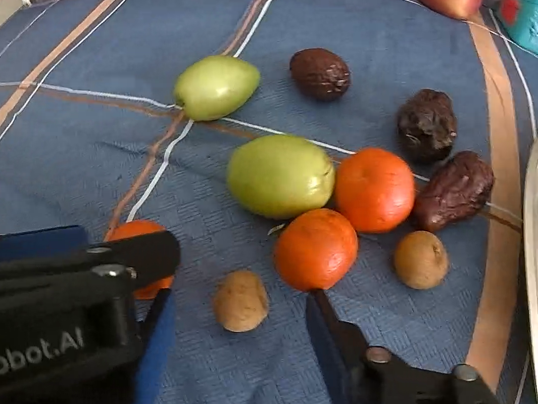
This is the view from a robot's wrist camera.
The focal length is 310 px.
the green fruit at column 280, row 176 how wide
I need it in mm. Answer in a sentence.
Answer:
The estimated width of the green fruit at column 280, row 176 is 48 mm.
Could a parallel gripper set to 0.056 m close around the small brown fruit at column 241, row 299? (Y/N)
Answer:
Y
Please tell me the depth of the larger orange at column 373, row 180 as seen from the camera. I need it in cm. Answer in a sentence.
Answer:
The z-distance from the camera to the larger orange at column 373, row 180 is 12.1 cm.
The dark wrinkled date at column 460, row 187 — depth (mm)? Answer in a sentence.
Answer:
The dark wrinkled date at column 460, row 187 lies at roughly 117 mm from the camera.
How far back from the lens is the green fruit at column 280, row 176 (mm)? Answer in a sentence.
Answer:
The camera is separated from the green fruit at column 280, row 176 by 127 mm.
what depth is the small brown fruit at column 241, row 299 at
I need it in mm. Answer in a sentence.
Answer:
The small brown fruit at column 241, row 299 sits 119 mm from the camera.
